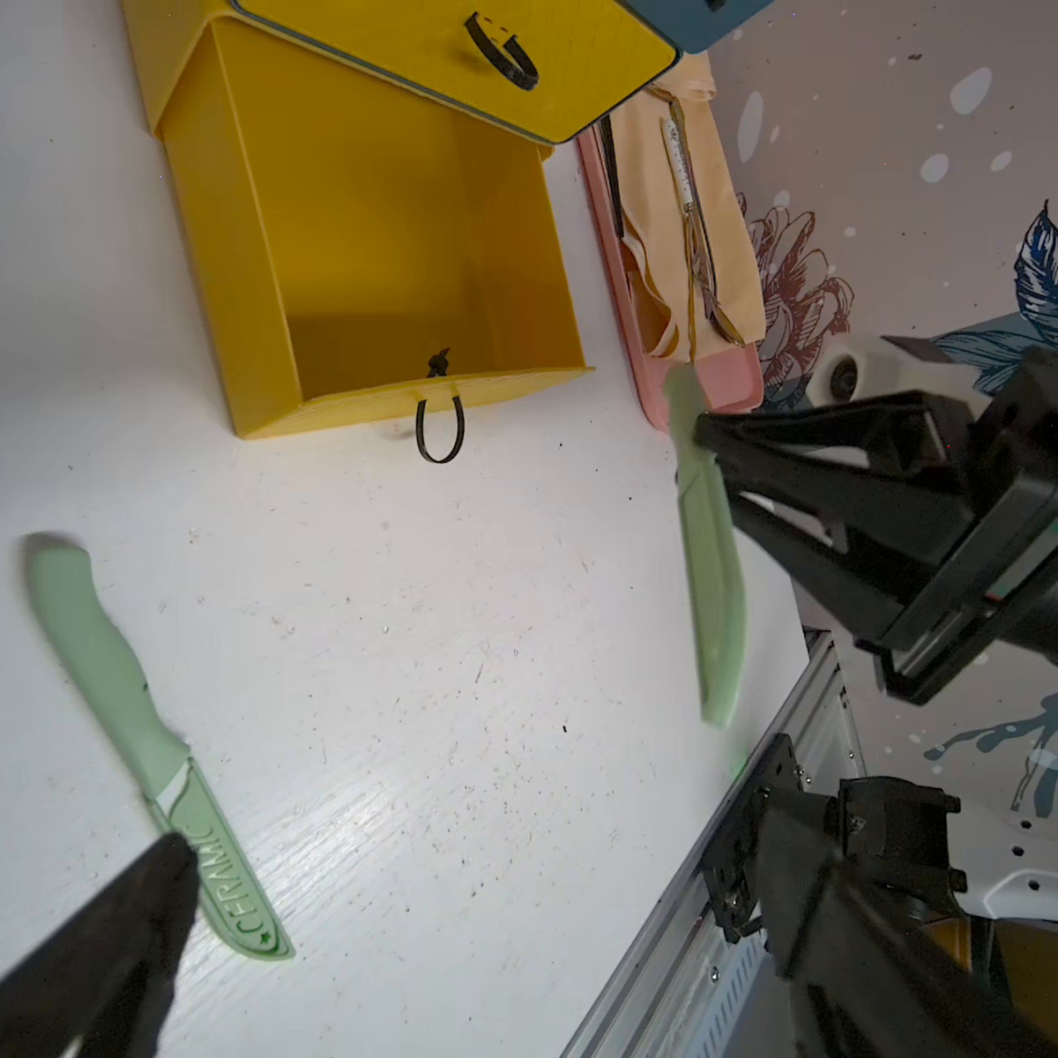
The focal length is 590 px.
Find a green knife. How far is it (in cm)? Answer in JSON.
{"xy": [93, 651], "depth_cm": 20.5}
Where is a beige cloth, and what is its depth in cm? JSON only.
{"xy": [658, 270], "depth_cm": 53.3}
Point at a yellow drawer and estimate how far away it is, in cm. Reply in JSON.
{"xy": [593, 53], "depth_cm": 25.0}
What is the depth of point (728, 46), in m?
0.687
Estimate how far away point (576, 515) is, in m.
0.414
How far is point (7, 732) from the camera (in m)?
0.188
